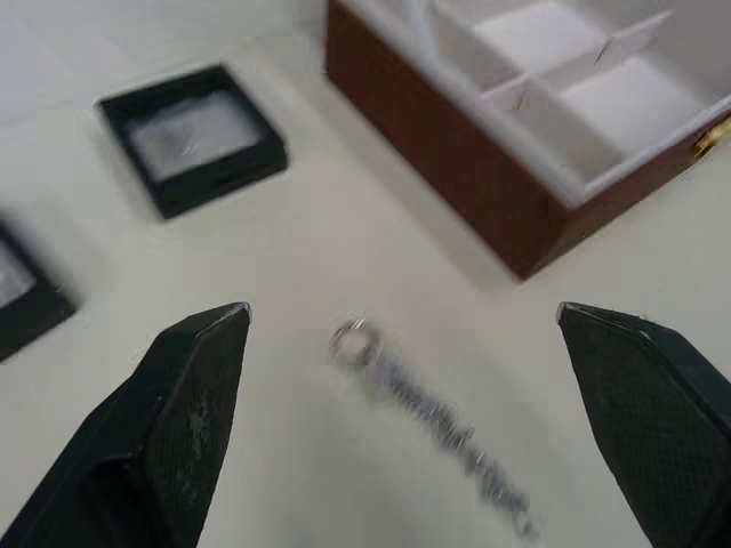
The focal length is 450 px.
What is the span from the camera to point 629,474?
0.076 m

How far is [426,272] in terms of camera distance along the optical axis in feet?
0.683

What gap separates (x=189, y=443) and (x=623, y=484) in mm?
73

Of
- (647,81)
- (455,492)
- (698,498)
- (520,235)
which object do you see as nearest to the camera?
(698,498)

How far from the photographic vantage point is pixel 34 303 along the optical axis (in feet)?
0.551

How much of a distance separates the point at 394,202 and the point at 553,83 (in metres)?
0.122

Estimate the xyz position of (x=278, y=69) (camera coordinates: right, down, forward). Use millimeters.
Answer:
(-53, -123, 271)

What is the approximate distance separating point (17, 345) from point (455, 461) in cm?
17.3

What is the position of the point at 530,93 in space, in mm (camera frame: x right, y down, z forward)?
(90, -98, 246)

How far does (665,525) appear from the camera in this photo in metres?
0.067

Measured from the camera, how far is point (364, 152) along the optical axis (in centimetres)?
24.2

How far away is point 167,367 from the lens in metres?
0.067

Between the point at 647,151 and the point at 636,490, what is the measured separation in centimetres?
14.7

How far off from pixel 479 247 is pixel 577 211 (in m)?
0.053

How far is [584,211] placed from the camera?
17.9 centimetres

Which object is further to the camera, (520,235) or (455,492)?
(520,235)

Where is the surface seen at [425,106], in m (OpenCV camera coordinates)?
(0.028, -0.078, 0.212)

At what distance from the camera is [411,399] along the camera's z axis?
0.583 ft

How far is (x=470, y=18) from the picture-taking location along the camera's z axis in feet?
0.963

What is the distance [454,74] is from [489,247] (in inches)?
3.13

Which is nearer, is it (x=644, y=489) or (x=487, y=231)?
(x=644, y=489)

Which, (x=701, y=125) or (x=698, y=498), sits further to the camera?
(x=701, y=125)

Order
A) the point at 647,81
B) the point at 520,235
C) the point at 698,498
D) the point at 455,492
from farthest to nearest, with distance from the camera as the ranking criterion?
the point at 647,81 > the point at 520,235 > the point at 455,492 > the point at 698,498
